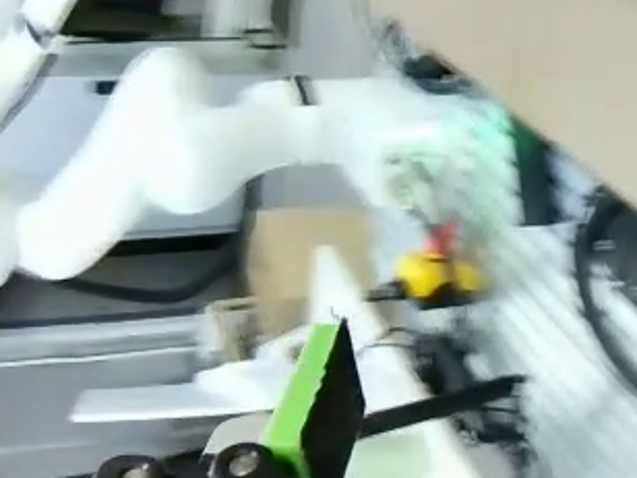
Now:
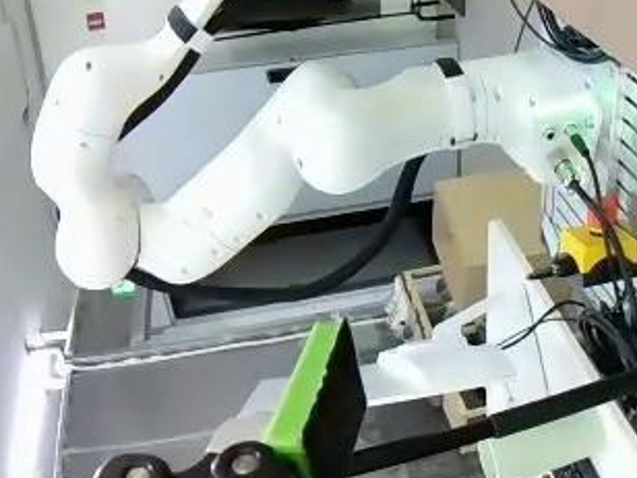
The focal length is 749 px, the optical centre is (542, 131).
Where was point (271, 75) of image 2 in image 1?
[99, 86]
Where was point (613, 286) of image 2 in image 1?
[446, 312]
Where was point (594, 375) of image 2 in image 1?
[428, 395]
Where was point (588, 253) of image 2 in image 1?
[426, 277]
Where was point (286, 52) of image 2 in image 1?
[114, 65]
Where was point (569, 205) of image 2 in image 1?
[405, 233]
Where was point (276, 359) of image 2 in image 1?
[91, 376]
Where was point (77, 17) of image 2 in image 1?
out of view
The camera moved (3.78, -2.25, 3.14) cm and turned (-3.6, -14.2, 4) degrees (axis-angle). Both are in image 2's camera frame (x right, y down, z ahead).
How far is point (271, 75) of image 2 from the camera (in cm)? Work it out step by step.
In image 1: (99, 86)
Lens distortion: too large to triangulate
Estimated depth ~ 424.7 cm
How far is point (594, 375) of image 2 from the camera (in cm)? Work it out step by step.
In image 1: (428, 395)
Lens distortion: too large to triangulate
Estimated depth ~ 99.4 cm
